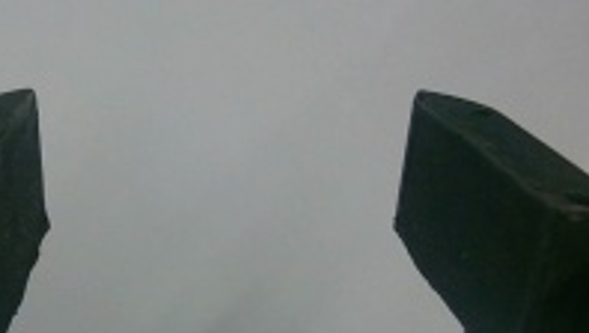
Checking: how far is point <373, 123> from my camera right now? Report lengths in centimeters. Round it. I'd say 21 centimeters.
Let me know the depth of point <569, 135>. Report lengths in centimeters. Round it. It's about 23 centimeters away.
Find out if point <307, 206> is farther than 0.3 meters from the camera no
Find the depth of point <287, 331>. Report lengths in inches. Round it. 6 inches from the camera.
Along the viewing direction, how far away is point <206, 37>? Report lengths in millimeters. Roughly 224 millimeters from the viewpoint.
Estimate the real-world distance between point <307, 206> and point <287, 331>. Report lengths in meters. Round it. Best guess: 0.04 meters.
